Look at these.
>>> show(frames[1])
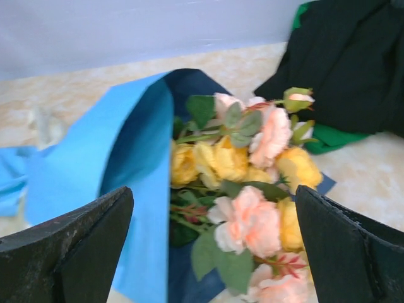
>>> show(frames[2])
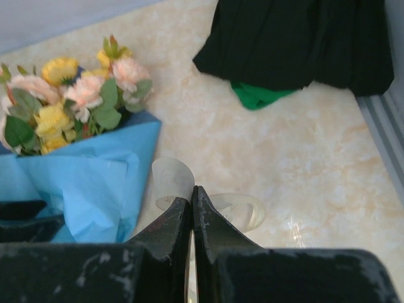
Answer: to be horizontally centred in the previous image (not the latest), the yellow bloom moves left.
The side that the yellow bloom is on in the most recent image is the left.
